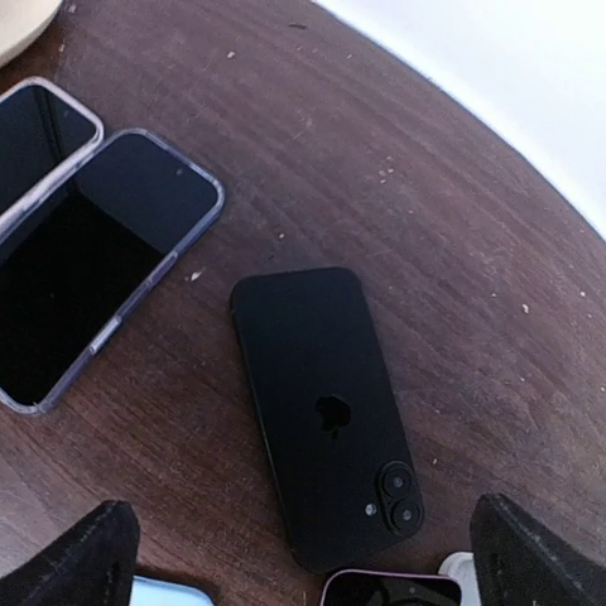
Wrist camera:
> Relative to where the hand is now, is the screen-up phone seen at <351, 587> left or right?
right
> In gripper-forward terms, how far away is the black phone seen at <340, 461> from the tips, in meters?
0.08 m
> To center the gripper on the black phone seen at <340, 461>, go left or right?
right
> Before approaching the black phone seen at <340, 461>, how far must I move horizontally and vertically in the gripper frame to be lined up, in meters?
right: 0.02 m and down: 0.06 m
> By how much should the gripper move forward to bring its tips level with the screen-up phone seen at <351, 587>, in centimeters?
4 cm
